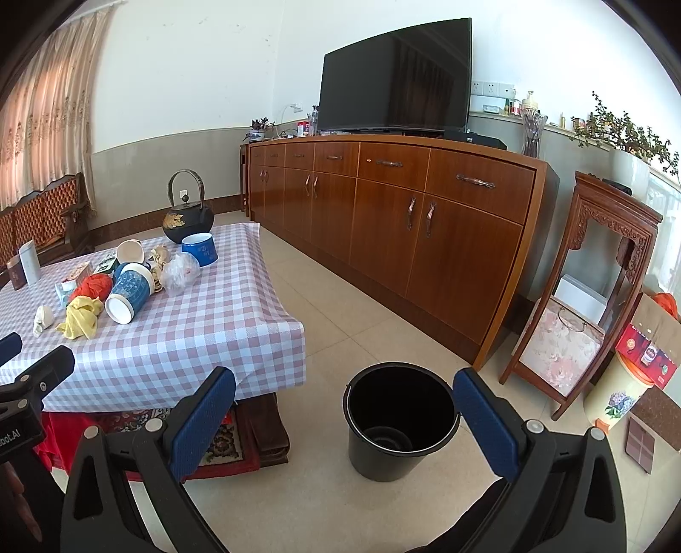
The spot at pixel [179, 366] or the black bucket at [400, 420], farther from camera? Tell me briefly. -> The black bucket at [400, 420], by depth.
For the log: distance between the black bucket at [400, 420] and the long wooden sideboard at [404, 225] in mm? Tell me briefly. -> Somewhere around 712 millimeters.
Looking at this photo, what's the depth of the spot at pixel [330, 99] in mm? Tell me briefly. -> 1453 millimeters, roughly.
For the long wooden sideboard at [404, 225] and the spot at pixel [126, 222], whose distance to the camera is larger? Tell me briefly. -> The spot at pixel [126, 222], I'd say.
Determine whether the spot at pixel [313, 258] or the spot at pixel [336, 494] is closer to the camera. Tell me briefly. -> The spot at pixel [336, 494] sits closer.
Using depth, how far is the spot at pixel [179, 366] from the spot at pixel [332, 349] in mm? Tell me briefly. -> Best guess: 699 millimeters.
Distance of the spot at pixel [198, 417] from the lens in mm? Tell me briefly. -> Roughly 74 millimeters.
